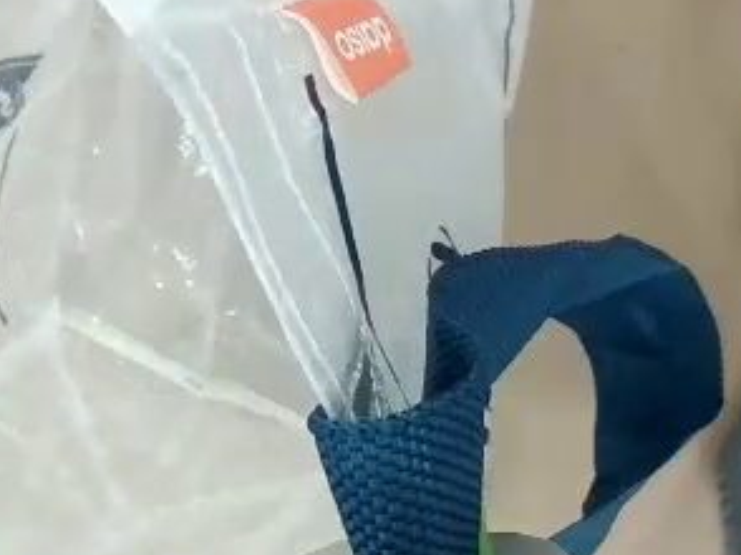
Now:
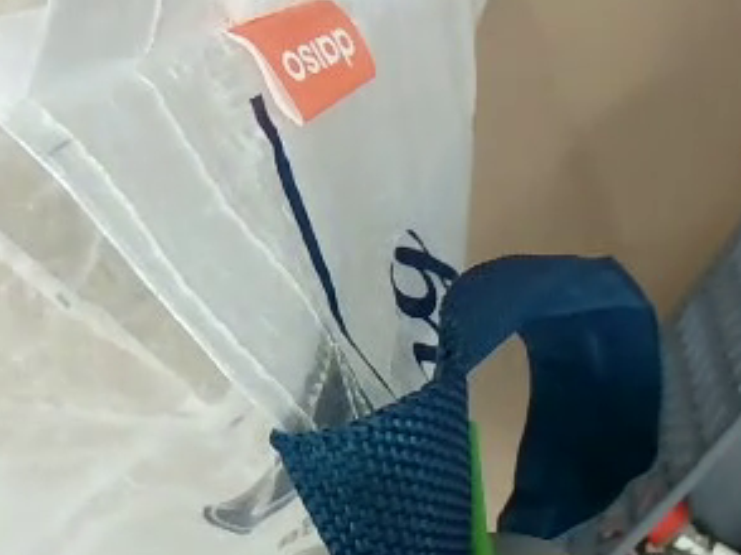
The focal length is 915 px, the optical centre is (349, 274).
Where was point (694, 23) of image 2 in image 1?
out of view
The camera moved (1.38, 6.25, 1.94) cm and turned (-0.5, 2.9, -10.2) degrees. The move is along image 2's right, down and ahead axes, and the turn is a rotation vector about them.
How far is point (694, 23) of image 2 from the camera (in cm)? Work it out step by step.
Same point in image 1: out of view, so can't triangulate
Depth by eye ≈ 32.7 cm
